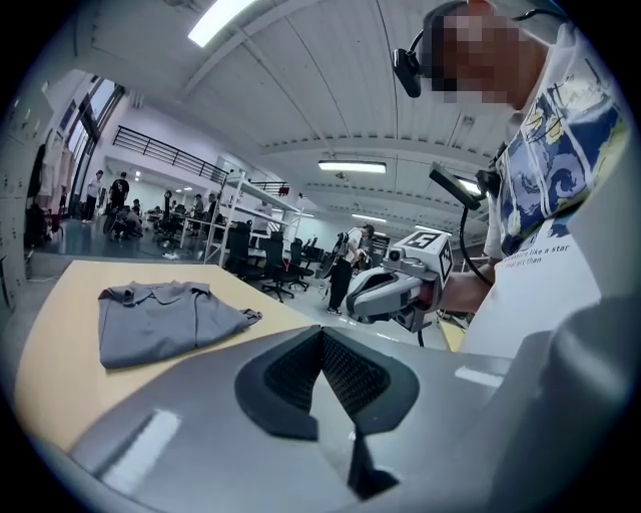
depth reading for the point at 307,273 - 10.8 ft
lens-to-point at 327,172 distance - 11.3 ft
the point at 241,264–the point at 307,273 distance - 4.9 ft
the point at 350,159 camera range - 8.5 ft
